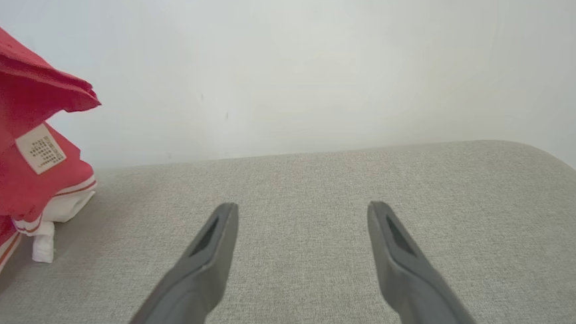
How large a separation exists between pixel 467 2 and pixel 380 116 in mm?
193

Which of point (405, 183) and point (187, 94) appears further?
point (187, 94)

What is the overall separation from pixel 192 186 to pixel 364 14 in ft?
1.050

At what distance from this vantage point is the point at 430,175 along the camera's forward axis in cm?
33.0

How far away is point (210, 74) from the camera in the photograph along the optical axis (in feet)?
1.639

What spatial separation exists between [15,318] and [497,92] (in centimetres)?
62.0

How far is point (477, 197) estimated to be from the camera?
293 mm

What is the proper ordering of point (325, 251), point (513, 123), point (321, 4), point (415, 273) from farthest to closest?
point (513, 123), point (321, 4), point (325, 251), point (415, 273)

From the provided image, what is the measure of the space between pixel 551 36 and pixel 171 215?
55.7 cm

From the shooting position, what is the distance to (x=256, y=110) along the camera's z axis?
1.727 feet

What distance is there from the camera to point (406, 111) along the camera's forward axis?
20.27 inches

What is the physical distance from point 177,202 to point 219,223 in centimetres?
25.4

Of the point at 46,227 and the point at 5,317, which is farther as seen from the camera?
the point at 46,227

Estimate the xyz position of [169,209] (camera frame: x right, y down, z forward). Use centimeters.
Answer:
(-11.3, 4.5, 32.2)

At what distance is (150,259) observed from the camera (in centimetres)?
26.5

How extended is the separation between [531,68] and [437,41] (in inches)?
6.23

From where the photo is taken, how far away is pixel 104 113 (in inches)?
21.20

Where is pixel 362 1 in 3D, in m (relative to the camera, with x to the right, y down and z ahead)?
(0.100, -0.215, 0.438)

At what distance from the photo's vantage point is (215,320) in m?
0.213

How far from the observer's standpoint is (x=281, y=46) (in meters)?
0.474

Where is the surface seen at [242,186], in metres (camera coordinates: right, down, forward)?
(-0.048, 0.026, 0.347)

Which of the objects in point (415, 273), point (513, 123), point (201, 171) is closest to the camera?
point (415, 273)

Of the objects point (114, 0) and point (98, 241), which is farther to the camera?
point (114, 0)
